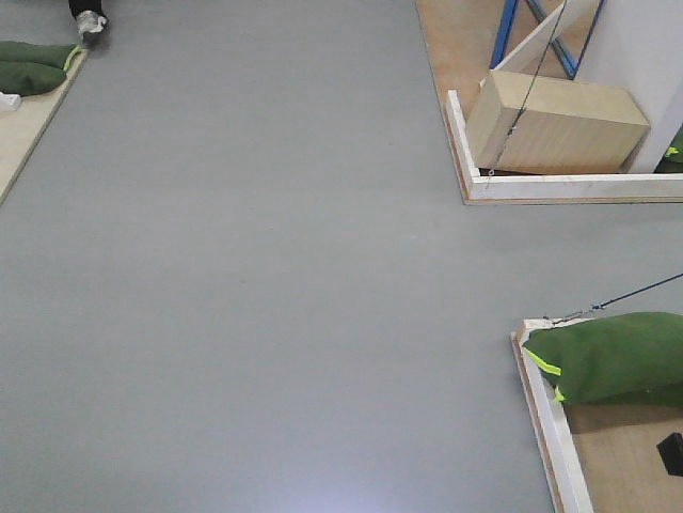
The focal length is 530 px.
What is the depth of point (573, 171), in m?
1.786
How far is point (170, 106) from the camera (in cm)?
226.7
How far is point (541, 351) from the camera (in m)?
1.277
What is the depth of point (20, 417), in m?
1.326
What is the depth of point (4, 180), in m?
1.872
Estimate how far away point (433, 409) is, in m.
1.347
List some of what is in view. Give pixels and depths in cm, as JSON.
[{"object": "large green sandbag", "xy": [608, 358], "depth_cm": 122.6}, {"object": "white diagonal wooden brace", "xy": [562, 20], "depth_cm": 199.5}, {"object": "white wooden border", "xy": [549, 418], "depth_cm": 124.0}, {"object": "green sandbag", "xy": [21, 57], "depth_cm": 229.2}, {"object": "white L-shaped wooden border", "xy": [586, 185], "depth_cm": 177.2}, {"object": "beige wooden box", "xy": [515, 121], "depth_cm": 164.8}]
